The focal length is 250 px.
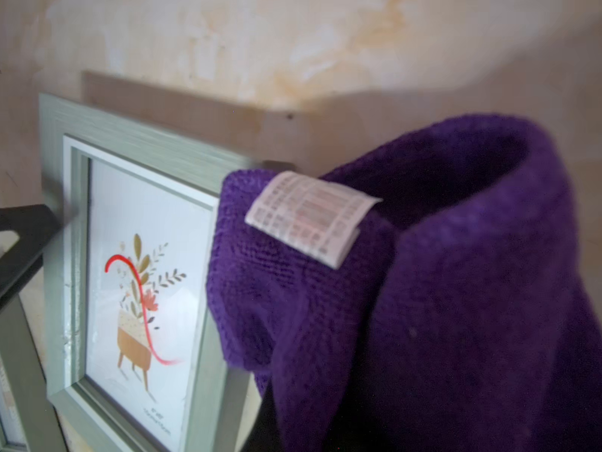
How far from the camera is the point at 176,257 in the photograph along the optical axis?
12.2 centimetres

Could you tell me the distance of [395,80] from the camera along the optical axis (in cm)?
7.9

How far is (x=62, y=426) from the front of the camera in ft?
0.760

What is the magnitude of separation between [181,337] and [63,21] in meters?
0.191

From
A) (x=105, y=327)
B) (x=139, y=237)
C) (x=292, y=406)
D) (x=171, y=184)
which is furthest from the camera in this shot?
(x=105, y=327)

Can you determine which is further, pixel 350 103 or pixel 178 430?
pixel 178 430

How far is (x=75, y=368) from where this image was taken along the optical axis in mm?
174

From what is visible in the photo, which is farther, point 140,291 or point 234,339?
point 140,291

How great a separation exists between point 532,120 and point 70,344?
0.258m

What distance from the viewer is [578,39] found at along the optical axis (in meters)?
0.062

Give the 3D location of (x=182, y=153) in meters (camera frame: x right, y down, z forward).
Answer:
(-0.049, -0.028, 0.104)

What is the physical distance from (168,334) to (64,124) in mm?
117

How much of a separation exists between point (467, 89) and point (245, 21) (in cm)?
8.4

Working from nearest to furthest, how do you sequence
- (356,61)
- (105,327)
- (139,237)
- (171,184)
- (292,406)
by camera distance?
(292,406) < (356,61) < (171,184) < (139,237) < (105,327)

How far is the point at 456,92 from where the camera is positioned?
73 millimetres

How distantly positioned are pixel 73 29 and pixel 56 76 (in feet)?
0.110

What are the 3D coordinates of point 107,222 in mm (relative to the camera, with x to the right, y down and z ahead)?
(-110, -2, 143)

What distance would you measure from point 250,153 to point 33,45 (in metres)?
0.194

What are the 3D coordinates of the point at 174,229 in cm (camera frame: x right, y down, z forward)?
(-6.0, 0.2, 12.0)

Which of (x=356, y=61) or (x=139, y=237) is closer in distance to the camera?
(x=356, y=61)

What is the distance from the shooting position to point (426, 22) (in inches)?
2.92

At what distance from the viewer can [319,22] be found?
0.087m

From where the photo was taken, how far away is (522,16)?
0.216 ft
